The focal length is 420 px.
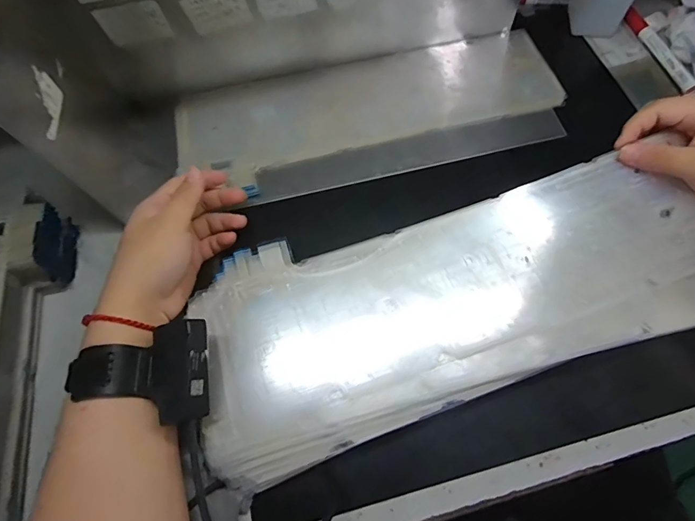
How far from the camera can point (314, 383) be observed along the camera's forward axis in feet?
1.087

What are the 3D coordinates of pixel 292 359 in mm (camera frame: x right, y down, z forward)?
(-44, 79, 342)

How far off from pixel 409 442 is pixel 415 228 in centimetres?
18.1

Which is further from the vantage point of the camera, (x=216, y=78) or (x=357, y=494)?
(x=216, y=78)

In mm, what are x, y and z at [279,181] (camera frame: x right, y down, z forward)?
(-72, -85, 449)

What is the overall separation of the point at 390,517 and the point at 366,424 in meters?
0.074

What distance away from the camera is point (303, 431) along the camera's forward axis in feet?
1.053

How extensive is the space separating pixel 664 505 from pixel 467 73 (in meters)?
0.596

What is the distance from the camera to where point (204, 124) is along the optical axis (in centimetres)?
47.9

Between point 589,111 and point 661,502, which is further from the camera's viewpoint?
point 661,502

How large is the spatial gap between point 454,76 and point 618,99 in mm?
190

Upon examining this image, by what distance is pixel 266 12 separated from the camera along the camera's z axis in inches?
16.94

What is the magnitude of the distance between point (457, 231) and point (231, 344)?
0.216 meters

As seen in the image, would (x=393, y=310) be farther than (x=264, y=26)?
No

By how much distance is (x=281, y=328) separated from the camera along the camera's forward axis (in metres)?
0.354

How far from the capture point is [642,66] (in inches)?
19.02

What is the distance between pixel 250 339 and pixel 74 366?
0.122m

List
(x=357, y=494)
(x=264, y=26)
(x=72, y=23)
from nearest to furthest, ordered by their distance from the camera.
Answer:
(x=357, y=494), (x=72, y=23), (x=264, y=26)

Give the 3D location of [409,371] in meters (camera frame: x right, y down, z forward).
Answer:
(0.050, 0.088, 0.332)

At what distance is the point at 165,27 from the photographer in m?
0.427

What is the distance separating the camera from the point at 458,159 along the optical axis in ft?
1.459

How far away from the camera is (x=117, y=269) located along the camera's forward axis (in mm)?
337

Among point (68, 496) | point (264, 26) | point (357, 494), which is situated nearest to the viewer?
point (68, 496)
